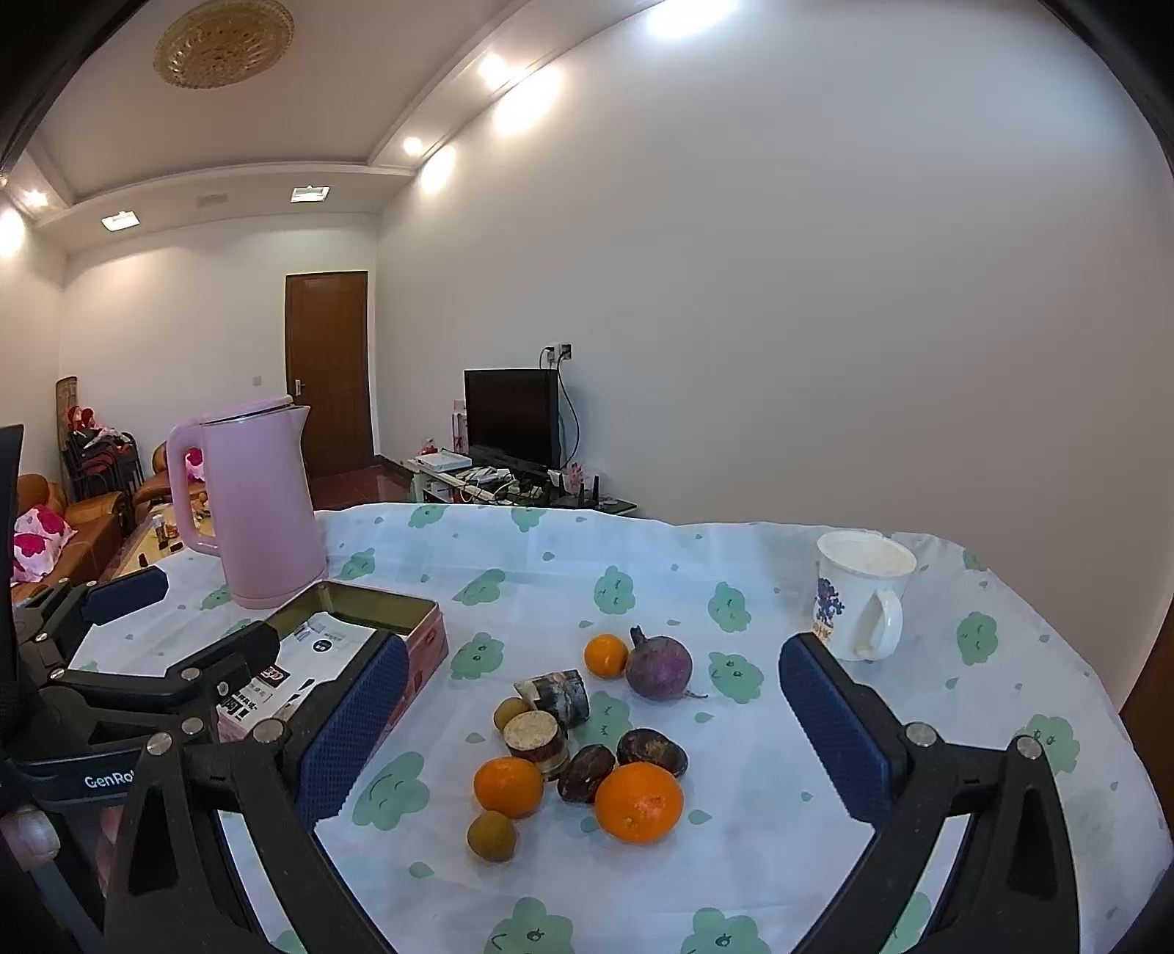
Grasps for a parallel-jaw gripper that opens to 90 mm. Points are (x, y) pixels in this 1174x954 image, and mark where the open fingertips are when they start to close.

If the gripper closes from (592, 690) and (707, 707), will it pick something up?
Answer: No

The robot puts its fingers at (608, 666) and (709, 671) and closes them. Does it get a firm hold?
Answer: Yes

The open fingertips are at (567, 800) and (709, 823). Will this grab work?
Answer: Yes

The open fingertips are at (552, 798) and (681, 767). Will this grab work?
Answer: No

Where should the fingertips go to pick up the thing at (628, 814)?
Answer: [[577, 809], [698, 820]]

